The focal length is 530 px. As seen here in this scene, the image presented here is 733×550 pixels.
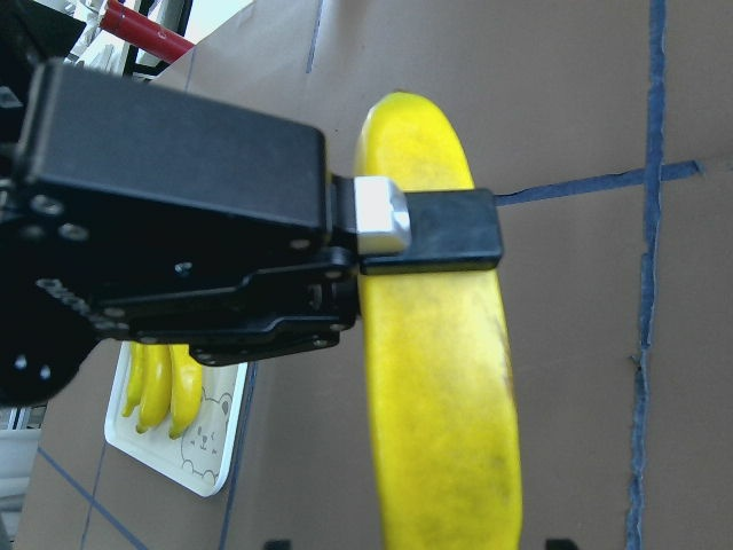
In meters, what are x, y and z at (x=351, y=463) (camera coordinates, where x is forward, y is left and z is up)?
(0.436, 0.014, -0.157)

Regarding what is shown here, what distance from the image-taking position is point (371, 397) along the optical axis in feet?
0.441

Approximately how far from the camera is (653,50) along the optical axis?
0.330 meters

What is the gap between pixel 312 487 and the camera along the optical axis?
0.464m

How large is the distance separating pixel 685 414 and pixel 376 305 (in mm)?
220

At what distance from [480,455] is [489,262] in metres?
0.047

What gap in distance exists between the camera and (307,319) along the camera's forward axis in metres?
0.154

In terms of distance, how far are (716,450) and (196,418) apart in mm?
546

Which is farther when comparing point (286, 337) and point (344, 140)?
point (344, 140)

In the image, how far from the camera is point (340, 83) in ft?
1.917

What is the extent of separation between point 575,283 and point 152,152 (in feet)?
0.953

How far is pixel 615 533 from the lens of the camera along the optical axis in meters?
0.282

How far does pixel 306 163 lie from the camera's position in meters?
0.114

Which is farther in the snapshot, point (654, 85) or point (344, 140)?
point (344, 140)

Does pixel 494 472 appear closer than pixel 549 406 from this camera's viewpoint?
Yes

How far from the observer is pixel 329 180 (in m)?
0.121

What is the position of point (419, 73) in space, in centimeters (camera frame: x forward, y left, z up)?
(49.0, -4.8, 18.4)

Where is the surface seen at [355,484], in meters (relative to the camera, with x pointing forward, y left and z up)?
(0.427, 0.010, -0.170)

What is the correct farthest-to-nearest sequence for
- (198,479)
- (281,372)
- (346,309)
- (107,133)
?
1. (198,479)
2. (281,372)
3. (346,309)
4. (107,133)

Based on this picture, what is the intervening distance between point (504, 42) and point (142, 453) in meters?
0.671

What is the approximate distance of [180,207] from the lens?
0.100 meters

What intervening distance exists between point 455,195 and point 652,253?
0.216m

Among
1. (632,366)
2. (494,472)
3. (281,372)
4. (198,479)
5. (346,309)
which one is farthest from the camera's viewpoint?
(198,479)
